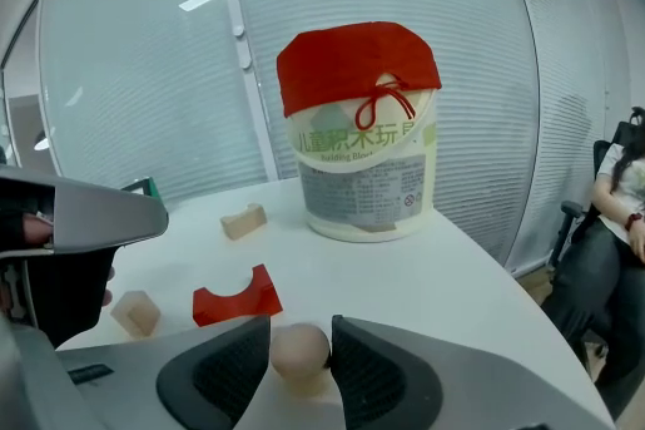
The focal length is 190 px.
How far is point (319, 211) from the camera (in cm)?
20.8
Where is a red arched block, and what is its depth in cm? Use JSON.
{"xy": [236, 301], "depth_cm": 14.1}
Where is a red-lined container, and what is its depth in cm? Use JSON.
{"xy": [357, 151], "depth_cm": 14.7}
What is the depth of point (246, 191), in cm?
46.9
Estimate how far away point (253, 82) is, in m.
0.419
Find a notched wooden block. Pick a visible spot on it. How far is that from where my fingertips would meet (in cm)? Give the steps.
Where the fingertips would meet: at (288, 309), depth ≈ 10.7 cm
Notched wooden block: at (243, 223), depth ≈ 25.6 cm
Forward = object depth - fingertip depth = 25.6 - 10.7 = 14.9 cm
Right of the fingertips ≈ -7.2 cm
Down from the fingertips ≈ -4.9 cm
Total distance = sqrt(forward^2 + right^2 + down^2) = sqrt(14.9^2 + (-7.2)^2 + (-4.9)^2) = 17.3 cm
